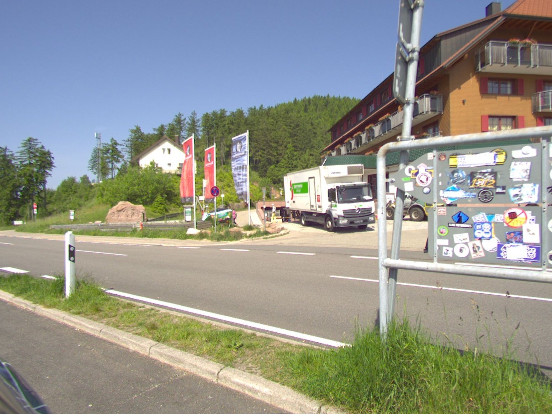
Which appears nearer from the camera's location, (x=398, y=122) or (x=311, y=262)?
(x=398, y=122)

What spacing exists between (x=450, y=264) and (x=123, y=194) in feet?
134

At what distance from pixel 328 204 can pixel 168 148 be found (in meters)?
51.0

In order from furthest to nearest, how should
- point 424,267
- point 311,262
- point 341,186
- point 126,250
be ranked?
point 341,186, point 126,250, point 311,262, point 424,267

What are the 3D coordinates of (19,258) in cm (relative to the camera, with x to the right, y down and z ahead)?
(-950, 184, 1303)

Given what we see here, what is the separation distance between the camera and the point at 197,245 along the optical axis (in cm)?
1841

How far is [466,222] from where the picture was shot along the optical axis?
2.13m

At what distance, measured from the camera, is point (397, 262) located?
9.93m

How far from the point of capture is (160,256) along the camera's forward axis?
12.9m

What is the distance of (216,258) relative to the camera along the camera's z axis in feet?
38.0

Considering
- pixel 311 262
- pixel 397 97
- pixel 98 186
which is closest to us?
pixel 397 97

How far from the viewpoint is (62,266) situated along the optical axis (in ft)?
33.8

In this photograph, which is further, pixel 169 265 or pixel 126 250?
pixel 126 250

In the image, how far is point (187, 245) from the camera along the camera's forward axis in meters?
18.3

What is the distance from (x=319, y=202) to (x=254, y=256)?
872 cm

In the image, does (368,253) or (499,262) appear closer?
(499,262)

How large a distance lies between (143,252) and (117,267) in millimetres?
5294

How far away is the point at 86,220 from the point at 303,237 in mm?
28758

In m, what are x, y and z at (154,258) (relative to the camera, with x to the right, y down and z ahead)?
(-4.20, 1.74, 12.03)

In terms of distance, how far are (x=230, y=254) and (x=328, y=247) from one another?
13.1 feet

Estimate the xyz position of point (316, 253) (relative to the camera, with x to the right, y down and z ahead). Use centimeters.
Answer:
(146, 164, 1235)

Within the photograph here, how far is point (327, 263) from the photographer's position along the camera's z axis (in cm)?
998

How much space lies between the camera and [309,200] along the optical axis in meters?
21.2
